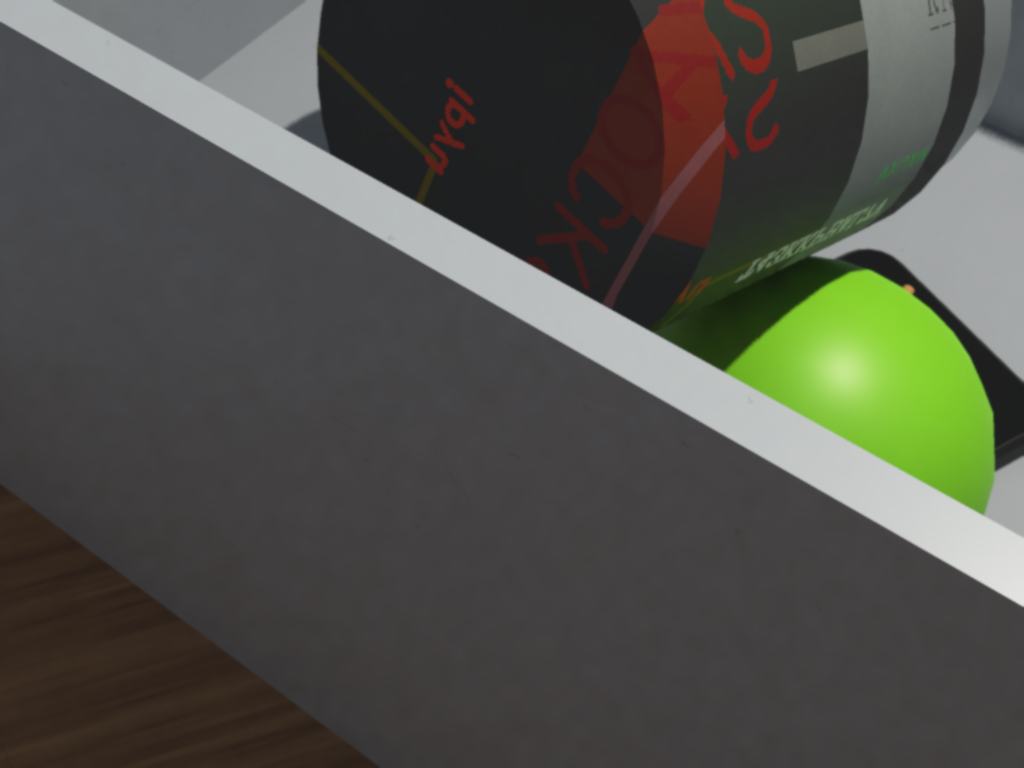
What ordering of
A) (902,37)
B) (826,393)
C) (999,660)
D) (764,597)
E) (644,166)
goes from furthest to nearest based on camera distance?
(826,393), (902,37), (644,166), (764,597), (999,660)

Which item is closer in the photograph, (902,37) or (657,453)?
(657,453)

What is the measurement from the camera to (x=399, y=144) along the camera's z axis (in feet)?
0.79

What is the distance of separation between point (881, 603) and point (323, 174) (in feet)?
0.26

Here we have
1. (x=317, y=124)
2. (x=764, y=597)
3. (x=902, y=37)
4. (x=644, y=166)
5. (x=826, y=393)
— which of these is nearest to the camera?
(x=764, y=597)

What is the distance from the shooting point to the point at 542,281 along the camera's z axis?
16.6 centimetres

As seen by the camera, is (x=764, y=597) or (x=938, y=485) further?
(x=938, y=485)

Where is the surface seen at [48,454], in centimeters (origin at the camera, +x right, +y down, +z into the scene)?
(-9.8, 1.5, 31.3)

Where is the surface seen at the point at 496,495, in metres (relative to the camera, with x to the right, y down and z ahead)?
(-0.002, 0.015, 0.195)

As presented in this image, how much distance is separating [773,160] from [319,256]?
7.3 cm

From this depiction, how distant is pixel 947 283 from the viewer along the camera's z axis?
1.275 feet

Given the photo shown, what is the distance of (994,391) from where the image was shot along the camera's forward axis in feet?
1.17

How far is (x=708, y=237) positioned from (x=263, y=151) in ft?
0.22

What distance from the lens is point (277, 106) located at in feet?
1.42

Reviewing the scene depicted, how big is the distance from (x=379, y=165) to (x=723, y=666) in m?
0.10

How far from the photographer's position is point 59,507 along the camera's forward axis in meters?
0.34

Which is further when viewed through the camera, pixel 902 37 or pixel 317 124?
pixel 317 124

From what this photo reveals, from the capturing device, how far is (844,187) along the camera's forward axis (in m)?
0.24

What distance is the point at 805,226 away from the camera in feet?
0.79

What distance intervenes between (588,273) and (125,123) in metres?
0.07

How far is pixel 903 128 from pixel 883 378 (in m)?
0.04

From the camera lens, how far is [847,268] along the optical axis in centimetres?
28.5

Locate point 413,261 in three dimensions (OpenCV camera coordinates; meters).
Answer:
(-0.011, -0.014, 0.169)
